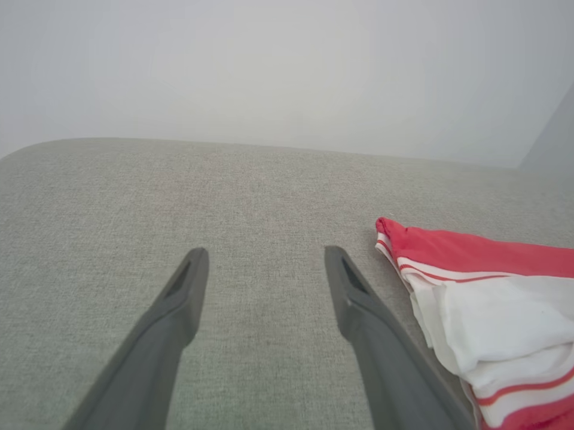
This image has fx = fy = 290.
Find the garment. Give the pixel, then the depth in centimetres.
[518, 298], 18.6 centimeters
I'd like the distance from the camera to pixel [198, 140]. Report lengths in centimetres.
60.6 centimeters.
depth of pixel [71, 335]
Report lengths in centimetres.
16.3 centimeters.
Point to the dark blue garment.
The camera can't see the dark blue garment from here.
